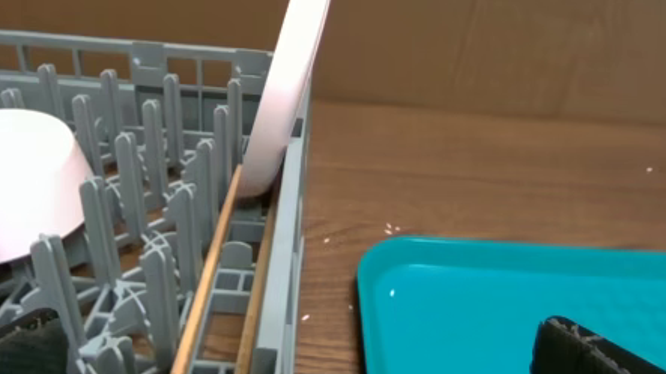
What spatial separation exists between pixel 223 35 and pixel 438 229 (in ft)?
1.118

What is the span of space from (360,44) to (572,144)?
272mm

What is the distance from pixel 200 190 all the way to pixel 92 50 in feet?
0.704

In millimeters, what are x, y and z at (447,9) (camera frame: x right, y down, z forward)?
(129, -202, 555)

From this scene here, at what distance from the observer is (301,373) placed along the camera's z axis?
0.283 m

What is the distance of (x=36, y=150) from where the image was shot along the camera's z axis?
272 millimetres

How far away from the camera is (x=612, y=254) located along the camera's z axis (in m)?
0.383

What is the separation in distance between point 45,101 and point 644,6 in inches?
25.02

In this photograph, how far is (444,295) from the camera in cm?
34.5

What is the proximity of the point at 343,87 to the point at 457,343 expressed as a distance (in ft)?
1.226

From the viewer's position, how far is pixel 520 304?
346 mm

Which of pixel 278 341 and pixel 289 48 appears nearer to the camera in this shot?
pixel 278 341

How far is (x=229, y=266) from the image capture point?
322mm

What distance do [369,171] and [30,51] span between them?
364 mm

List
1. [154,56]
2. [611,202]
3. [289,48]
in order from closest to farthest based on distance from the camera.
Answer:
[289,48] → [154,56] → [611,202]

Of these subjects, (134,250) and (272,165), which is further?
(134,250)

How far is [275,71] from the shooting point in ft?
0.878

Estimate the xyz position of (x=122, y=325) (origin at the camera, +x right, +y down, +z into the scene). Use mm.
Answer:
(-121, 79, 276)

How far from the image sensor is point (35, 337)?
8.3 cm

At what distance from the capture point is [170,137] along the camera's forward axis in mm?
414

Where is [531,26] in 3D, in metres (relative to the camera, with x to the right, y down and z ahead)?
(0.229, -0.187, 0.570)

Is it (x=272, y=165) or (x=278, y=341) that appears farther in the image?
(x=272, y=165)

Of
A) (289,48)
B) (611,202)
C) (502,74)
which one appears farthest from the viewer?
(502,74)
